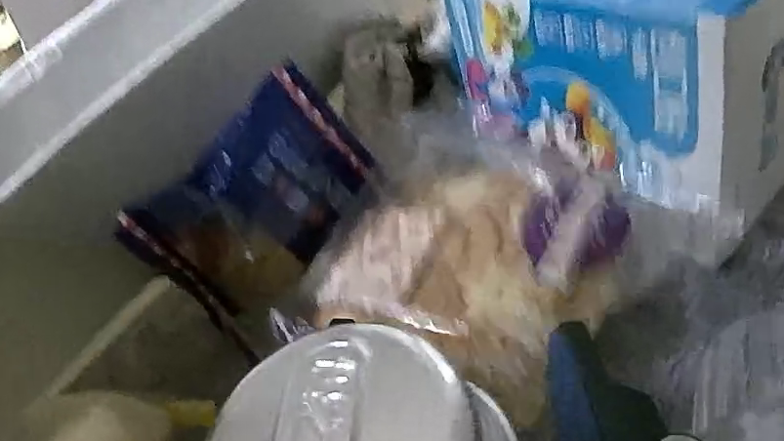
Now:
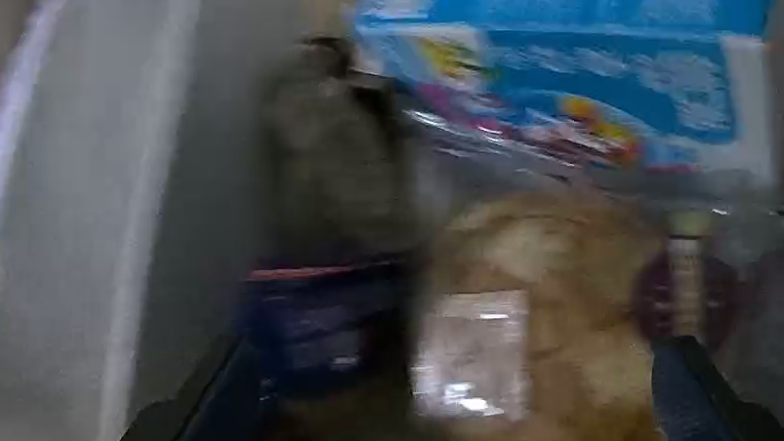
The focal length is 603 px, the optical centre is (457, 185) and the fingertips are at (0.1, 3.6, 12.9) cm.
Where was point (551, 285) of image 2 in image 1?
[473, 217]
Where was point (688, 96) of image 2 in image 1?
[665, 85]
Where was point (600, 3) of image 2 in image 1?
out of view
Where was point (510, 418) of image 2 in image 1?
[390, 303]
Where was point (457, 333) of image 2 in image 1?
[382, 230]
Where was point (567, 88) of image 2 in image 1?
[576, 69]
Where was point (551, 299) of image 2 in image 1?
[468, 226]
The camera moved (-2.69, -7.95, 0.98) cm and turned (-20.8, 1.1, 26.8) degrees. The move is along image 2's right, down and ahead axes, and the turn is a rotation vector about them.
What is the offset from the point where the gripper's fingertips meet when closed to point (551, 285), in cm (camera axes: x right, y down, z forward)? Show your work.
In image 1: (473, 217)
Lens distortion: small
With the camera's turn undone = (473, 217) rotated by (20.8, -1.1, -26.8) degrees = (423, -8)
Parallax in y = -8 - 285 = -293 px
Pixels from centre = -8 - 185 = -193 px
Depth = (focal length * move down - pixels from centre * move ahead) / parallax = (603 * (-7.95) - (-193) * 0.98) / (-293) = (-4793.85 - (-189.14)) / (-293) = -4604.71 / (-293) = 15.7 cm
Right of the camera = (x - centre x) * depth / focal length = (551 - 457) * 15.7 / 603 = 2.4 cm
Down from the camera = (y - centre y) * depth / focal length = (285 - 185) * 15.7 / 603 = 2.6 cm
From the fingertips = (right, down, depth) - fingertips = (2.4, 2.6, 15.7) - (0.1, 3.6, 12.9) = (2.3, -1.0, 2.8) cm
Would the fingertips close on that exact spot? no
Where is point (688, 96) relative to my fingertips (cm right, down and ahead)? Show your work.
In image 1: (665, 85)
Lens distortion: small
With the camera's turn undone = (665, 85) rotated by (20.8, -1.1, -26.8) degrees = (552, -258)
Parallax in y = -258 - 96 = -354 px
Pixels from centre = -258 - 185 = -443 px
Depth = (focal length * move down - pixels from centre * move ahead) / parallax = (603 * (-7.95) - (-443) * 0.98) / (-354) = (-4793.85 - (-434.14)) / (-354) = -4359.71 / (-354) = 12.3 cm
Right of the camera ≈ 5.0 cm
Down from the camera ≈ -2.0 cm
From the fingertips = (right, down, depth) - fingertips = (5.0, -2.0, 12.3) - (0.1, 3.6, 12.9) = (4.9, -5.6, -0.6) cm
Would the fingertips close on that exact spot? no
